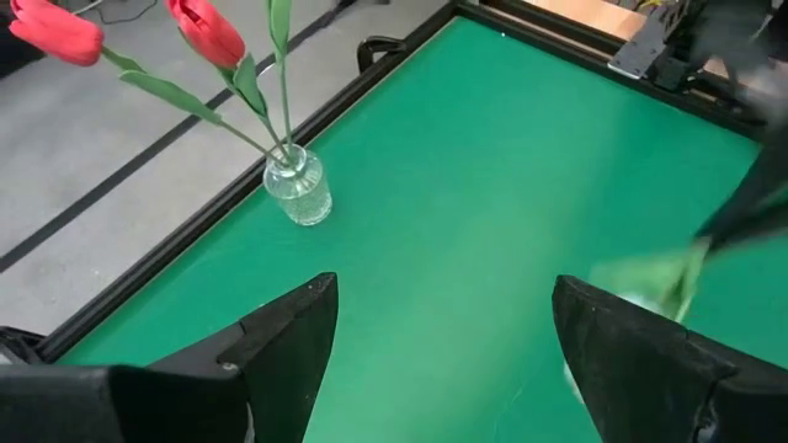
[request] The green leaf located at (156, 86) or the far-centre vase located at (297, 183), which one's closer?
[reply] the green leaf
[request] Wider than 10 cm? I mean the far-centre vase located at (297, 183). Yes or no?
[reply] no
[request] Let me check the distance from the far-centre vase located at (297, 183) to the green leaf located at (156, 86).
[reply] 0.177 m
